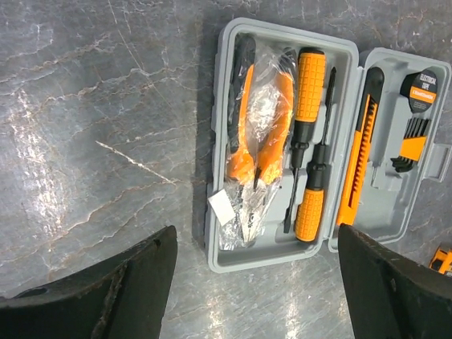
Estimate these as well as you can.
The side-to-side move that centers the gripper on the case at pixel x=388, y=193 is 0.152 m to the right.
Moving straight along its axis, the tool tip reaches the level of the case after 0.156 m.
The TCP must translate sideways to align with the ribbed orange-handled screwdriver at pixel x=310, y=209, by 0.049 m to the right.
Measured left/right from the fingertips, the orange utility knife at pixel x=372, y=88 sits 0.103 m to the right.
